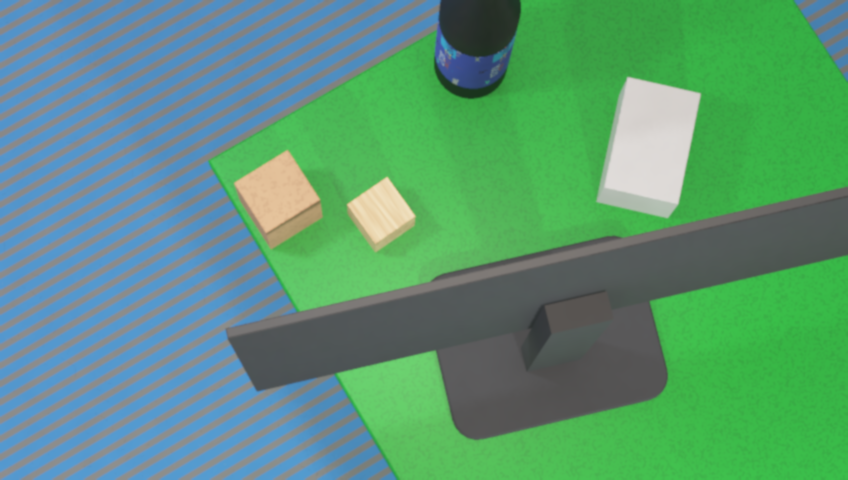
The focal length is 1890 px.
A straight line from the surface at [647, 309] to the box near [279, 199] would be 38 cm long.
Looking through the camera, the monitor near [555, 311] is about 162 cm away.
The camera is separated from the box near [279, 199] by 183 cm.
The camera is separated from the surface at [222, 198] by 254 cm.
The distance from the block near [381, 214] to the monitor near [555, 311] is 30 cm.
